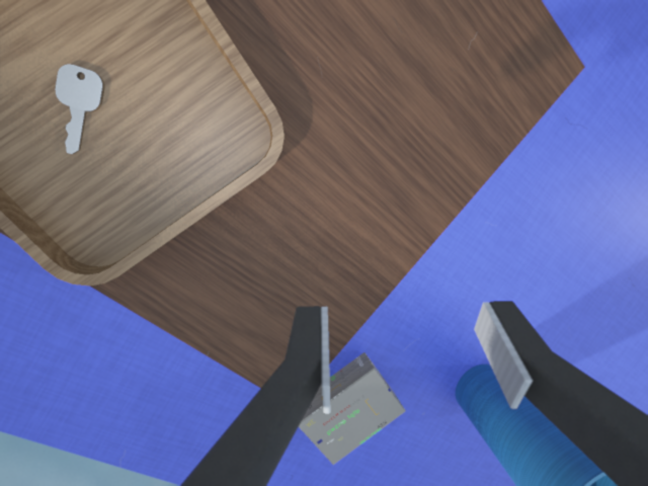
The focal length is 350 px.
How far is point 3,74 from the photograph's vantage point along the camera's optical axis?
0.582 ft

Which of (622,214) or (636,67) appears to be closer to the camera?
(636,67)

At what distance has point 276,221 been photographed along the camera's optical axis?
0.228 meters

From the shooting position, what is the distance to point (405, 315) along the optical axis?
10.53 inches

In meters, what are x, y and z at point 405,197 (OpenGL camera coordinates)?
(0.057, 0.032, -0.243)

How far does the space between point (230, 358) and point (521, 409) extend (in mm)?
205

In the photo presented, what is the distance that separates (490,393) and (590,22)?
27.7cm

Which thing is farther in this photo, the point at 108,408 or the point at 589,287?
the point at 589,287

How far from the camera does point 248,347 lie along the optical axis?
0.244 metres

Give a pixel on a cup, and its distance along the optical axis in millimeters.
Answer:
[523, 435], 223 millimeters

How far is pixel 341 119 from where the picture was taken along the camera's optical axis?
222 mm

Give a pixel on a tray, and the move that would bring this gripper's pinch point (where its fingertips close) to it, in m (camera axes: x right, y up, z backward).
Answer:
(137, 136), offset (-0.131, 0.084, -0.090)

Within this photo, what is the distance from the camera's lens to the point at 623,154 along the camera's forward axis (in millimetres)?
276

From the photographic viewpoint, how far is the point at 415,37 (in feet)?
0.721

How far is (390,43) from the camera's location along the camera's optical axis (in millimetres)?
217

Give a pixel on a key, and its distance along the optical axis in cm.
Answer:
[78,99], 18.4 cm

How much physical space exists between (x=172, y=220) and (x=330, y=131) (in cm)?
11.3

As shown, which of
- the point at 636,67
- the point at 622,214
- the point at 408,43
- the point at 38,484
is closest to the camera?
the point at 408,43

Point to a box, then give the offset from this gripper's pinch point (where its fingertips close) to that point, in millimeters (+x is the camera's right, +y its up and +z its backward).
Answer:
(350,409), offset (-5, -96, -141)

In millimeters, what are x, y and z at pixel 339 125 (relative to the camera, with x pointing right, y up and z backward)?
(10, 76, -222)

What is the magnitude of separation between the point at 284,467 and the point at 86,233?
22.6cm
